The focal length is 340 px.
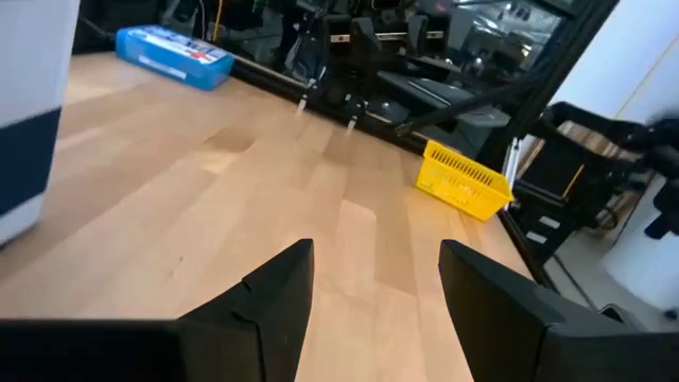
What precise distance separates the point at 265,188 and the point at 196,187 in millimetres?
75

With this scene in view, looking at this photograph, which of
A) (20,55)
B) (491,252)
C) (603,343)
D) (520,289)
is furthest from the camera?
(491,252)

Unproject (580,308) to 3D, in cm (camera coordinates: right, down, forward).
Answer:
(4.6, 2.2, 6.5)

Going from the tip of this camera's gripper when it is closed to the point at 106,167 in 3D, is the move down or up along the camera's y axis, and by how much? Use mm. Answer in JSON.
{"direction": "up", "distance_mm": 44}

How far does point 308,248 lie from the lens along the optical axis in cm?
9.9

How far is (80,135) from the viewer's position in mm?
335

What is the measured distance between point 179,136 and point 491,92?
58.2cm

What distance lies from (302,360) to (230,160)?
0.832ft

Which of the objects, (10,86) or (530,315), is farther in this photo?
(10,86)

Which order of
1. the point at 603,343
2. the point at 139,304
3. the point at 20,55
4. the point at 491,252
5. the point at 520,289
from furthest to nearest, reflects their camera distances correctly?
the point at 491,252
the point at 139,304
the point at 20,55
the point at 520,289
the point at 603,343

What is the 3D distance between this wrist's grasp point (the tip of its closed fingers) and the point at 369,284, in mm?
222

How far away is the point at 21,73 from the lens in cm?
16.4

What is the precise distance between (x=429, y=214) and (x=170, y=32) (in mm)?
570

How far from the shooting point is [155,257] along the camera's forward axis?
25.5 centimetres

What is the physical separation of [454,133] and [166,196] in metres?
0.60

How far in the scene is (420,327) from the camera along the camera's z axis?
30.1cm

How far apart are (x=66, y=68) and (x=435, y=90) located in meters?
0.65

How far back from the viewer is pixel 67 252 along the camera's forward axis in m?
0.23

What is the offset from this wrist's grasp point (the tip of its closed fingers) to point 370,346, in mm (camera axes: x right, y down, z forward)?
(12, 98, 155)

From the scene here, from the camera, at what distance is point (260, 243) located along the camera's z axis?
12.26 inches

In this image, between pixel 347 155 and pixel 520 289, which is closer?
pixel 520 289

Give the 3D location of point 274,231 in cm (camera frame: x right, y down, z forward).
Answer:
(-6.6, 3.6, 33.1)

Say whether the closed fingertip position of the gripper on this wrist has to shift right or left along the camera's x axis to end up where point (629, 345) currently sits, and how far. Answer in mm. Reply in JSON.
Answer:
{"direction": "right", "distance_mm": 27}

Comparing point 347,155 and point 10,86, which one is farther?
point 347,155

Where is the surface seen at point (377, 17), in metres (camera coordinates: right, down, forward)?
(0.052, -0.268, 0.517)

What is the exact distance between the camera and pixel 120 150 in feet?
1.12

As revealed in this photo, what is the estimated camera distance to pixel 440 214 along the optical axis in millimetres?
506
